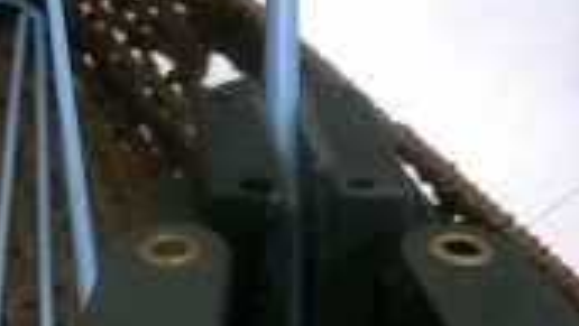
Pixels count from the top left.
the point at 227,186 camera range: 0.088 m
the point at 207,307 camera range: 0.069 m
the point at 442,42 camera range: 0.447 m
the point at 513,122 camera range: 0.411 m
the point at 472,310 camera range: 0.071 m
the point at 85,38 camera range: 0.334 m
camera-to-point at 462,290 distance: 0.074 m
